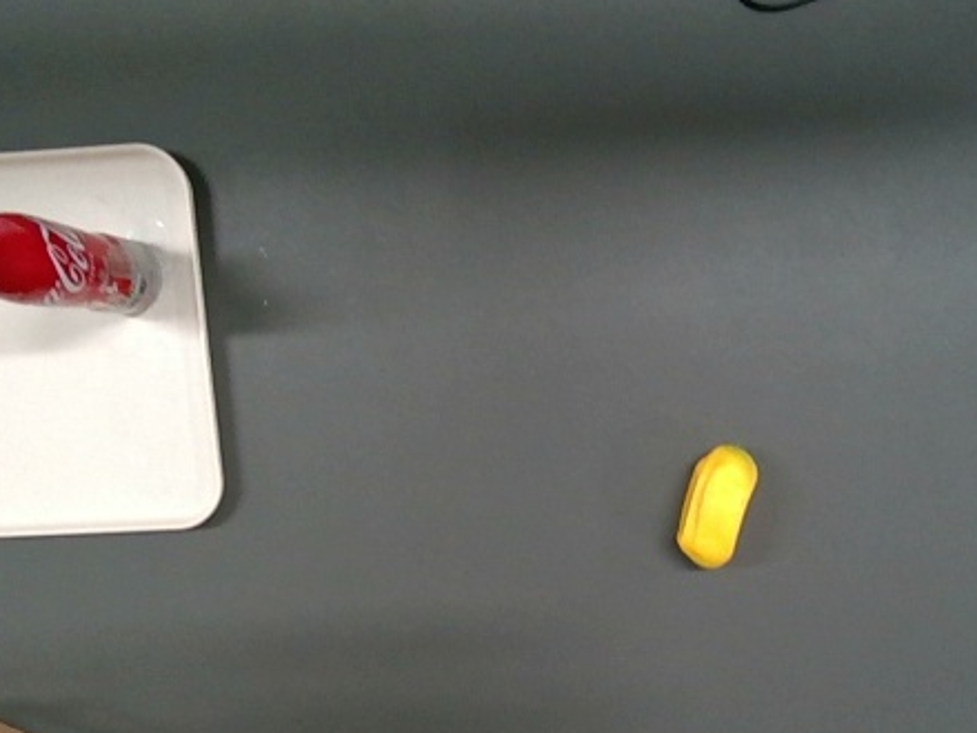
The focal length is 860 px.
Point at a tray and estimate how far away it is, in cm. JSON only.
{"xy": [23, 427], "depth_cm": 61.7}
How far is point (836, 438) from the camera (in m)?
0.596
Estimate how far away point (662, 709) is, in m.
0.626
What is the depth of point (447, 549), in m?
0.617
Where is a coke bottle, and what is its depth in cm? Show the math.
Location: (23, 256)
Endpoints: (11, 301), (24, 213)
Size in pixels = √((24 − 11)² + (301 − 213)²) = 89 px
Actual size ≈ 5.1 cm
Distance from the camera = focal length × actual size / size in pixels = 860 × 5.1 / 89 = 49.3 cm
